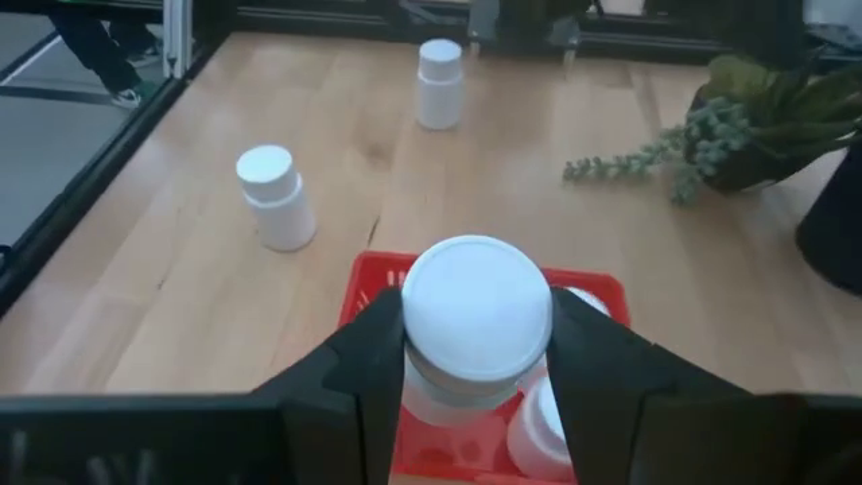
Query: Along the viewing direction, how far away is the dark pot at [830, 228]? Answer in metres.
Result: 0.305 m
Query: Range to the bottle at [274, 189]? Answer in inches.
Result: 11.0 in
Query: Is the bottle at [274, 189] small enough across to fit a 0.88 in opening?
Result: nope
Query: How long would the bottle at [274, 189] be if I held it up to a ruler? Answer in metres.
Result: 0.078 m
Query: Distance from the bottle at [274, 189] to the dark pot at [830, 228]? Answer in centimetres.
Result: 38.4 cm
